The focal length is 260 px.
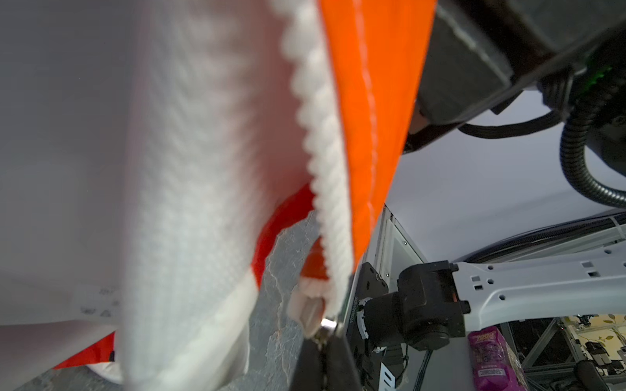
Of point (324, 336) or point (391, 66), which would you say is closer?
point (391, 66)

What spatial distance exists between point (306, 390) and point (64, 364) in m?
0.183

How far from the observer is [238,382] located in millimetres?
240

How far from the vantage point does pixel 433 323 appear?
0.304m

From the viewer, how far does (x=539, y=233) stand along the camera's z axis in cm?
55.6

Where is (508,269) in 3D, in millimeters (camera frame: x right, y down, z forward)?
(221, 79, 296)

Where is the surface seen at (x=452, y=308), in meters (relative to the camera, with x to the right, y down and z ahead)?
(0.158, 0.119, 0.295)

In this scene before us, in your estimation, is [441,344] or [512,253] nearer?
[441,344]

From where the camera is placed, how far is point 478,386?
0.562m

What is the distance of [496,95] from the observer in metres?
0.063

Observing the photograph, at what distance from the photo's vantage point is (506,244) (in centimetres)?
59.3

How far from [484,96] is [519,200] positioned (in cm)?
62.3

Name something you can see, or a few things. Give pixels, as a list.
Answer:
- white toothed zipper (325, 159)

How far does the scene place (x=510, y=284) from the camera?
11.24 inches

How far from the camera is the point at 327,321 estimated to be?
0.084 metres

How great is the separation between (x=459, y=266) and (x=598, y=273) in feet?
0.404

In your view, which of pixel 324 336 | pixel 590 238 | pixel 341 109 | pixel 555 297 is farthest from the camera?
pixel 590 238

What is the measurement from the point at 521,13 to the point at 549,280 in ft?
1.087
